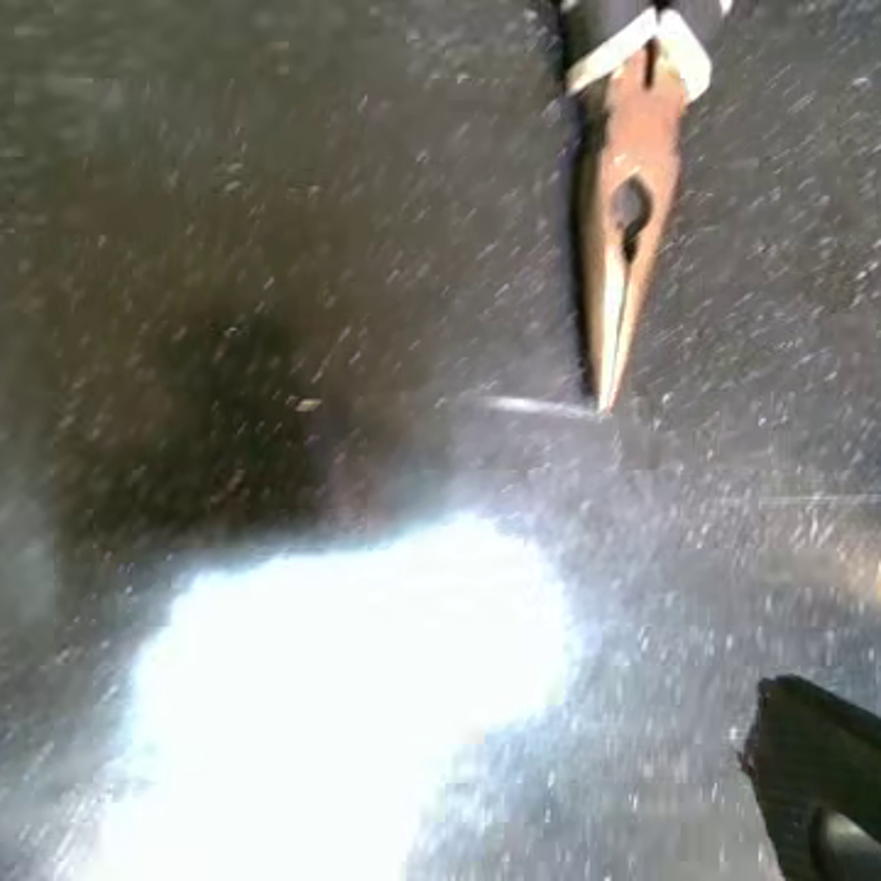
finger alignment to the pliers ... Right: 52 millimeters, up: 76 millimeters.
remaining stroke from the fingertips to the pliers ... 118 millimeters.
